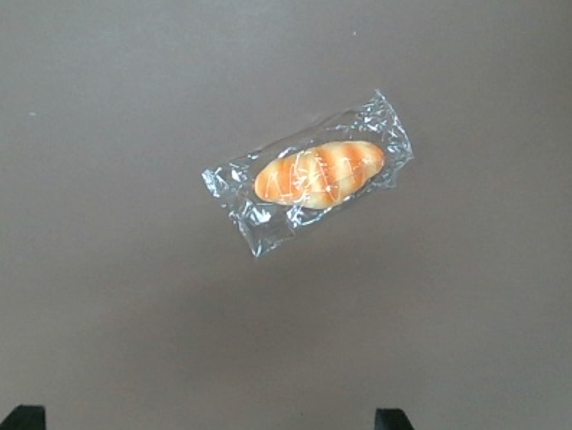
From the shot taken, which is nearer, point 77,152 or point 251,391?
point 77,152

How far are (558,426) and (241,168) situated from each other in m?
0.467

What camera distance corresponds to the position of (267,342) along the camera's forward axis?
2.000 ft

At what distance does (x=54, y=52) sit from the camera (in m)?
0.538

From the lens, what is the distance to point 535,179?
607mm

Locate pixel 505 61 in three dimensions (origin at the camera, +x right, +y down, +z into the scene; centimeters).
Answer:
(22.2, -15.7, 58.3)

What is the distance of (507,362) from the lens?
0.640 metres

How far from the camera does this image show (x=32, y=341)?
0.586m

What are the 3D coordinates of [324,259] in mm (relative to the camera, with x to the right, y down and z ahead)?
(40, 47, 599)

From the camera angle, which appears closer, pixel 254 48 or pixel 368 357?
pixel 254 48

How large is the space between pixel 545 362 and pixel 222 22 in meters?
0.510

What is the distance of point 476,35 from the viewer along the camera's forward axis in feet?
1.889

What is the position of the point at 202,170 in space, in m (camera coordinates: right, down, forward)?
(-0.087, -0.045, 0.572)

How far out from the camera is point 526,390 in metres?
0.648

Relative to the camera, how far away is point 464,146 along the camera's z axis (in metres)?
0.594

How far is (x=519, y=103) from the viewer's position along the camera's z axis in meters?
0.592

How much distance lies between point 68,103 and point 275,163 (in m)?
0.219

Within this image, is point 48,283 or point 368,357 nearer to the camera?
point 48,283

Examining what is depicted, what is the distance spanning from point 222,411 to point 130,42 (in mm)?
406

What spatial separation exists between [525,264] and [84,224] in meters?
0.473

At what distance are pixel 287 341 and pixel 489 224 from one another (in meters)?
0.249
